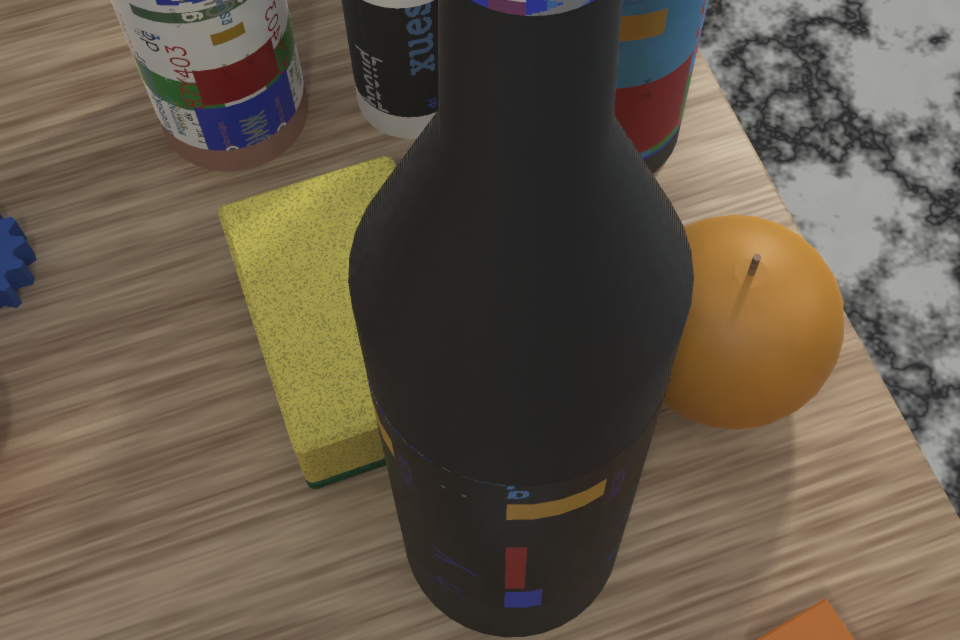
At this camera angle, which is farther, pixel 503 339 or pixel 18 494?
pixel 18 494

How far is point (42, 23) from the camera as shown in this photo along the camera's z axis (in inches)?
21.50

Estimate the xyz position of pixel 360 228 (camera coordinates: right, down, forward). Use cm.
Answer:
(-2.6, -2.0, 27.1)

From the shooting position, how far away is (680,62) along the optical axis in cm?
44.7

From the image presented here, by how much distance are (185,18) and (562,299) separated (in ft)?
0.808

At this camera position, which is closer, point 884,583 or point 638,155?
point 638,155

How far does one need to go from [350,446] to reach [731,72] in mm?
1068

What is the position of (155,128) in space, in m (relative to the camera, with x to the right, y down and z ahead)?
(-0.137, -0.081, 0.519)

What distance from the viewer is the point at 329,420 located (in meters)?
0.415

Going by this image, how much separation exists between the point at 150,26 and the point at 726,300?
8.68 inches

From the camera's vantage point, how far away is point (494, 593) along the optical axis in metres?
0.371

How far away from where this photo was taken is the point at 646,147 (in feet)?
1.585

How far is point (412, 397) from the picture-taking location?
261mm

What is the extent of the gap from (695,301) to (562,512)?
122 mm

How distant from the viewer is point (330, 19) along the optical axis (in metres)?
0.545

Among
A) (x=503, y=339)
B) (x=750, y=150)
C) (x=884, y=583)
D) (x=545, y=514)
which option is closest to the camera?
(x=503, y=339)

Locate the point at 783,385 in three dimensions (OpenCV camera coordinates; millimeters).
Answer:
(100, 22, 405)

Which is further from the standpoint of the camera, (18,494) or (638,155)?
(18,494)

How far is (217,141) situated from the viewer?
490 mm

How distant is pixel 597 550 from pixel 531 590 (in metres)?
0.024

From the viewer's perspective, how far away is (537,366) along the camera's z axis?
0.799ft

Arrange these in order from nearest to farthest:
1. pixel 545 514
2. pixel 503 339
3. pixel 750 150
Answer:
pixel 503 339, pixel 545 514, pixel 750 150

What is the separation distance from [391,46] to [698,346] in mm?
164
